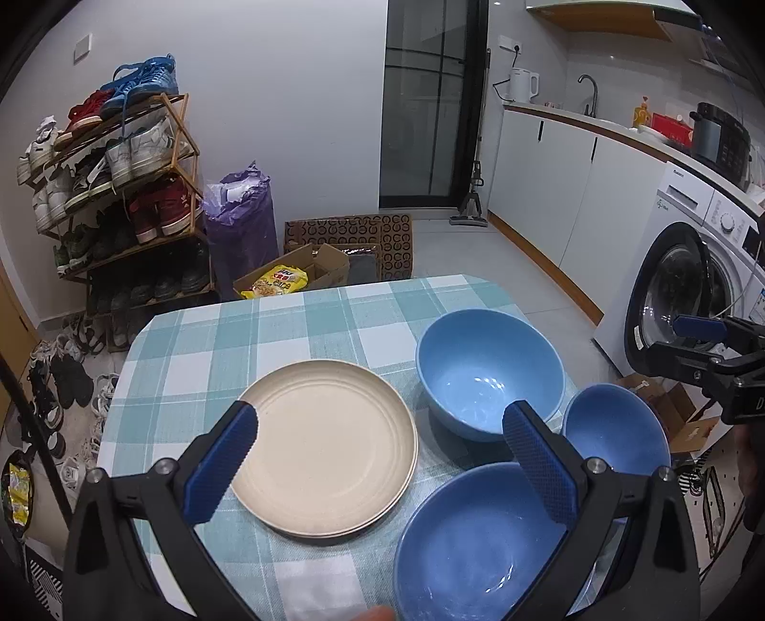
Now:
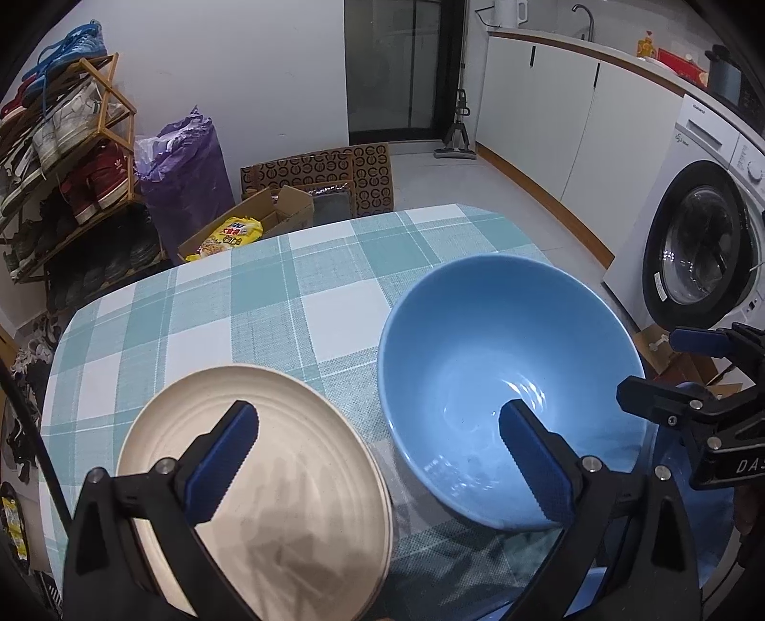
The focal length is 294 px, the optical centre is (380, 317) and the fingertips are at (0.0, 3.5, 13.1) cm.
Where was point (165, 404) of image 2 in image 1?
[263, 386]
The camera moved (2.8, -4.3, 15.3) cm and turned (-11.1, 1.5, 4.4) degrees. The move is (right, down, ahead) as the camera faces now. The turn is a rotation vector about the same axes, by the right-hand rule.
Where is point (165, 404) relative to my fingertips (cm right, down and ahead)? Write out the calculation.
Same point in image 1: (263, 386)
Lens distortion: too large to triangulate
Depth by eye ≈ 16.8 cm
Right of the camera ≈ -16.0 cm
Down from the camera ≈ 6.5 cm
From the fingertips = (right, down, depth) - fingertips = (-16.0, 6.5, 16.8) - (0.0, 3.5, 13.1) = (-16.0, 3.0, 3.7) cm
Between the fingers? no
